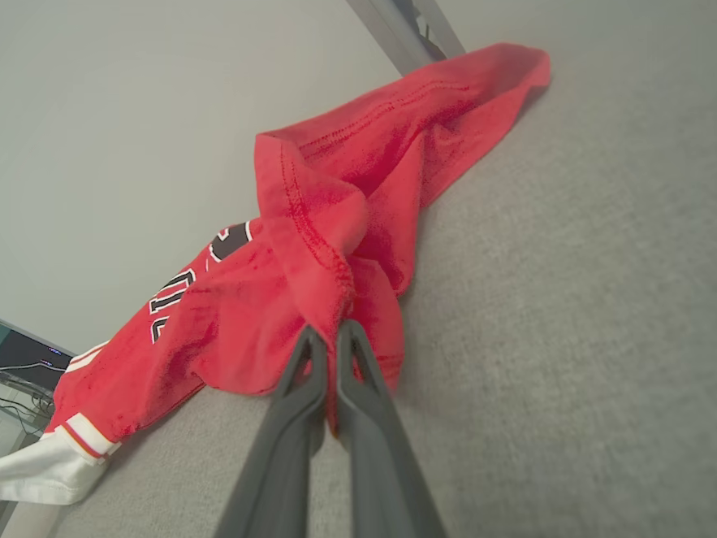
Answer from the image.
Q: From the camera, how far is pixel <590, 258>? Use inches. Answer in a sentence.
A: The camera is 4.9 in from pixel <590, 258>.
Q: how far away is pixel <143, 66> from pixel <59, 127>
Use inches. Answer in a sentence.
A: It comes to 6.8 in.
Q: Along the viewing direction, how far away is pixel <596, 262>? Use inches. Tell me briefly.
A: Estimated at 4.8 in.
